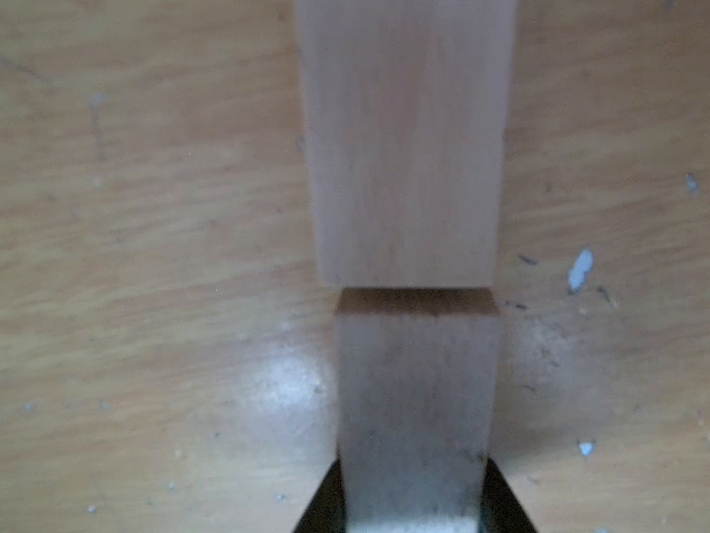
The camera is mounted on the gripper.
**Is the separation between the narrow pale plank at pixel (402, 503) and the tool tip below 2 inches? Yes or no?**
yes

